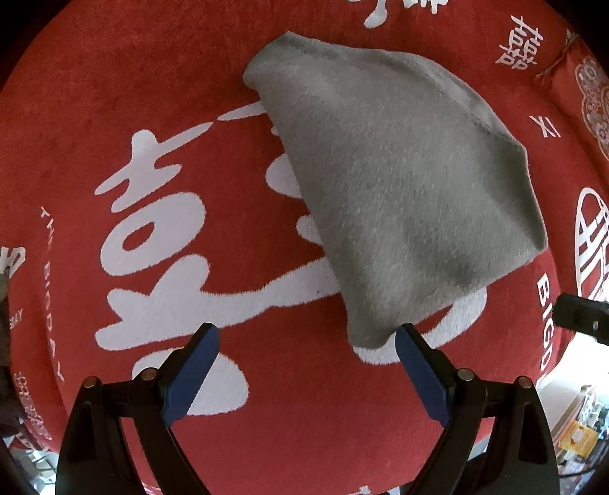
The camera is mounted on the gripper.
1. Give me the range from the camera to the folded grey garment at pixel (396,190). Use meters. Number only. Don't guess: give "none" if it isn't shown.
0.128
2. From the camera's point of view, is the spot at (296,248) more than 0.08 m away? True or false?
true
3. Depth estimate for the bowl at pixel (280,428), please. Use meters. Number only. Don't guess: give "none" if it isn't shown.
none
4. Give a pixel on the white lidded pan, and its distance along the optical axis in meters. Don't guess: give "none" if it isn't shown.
none
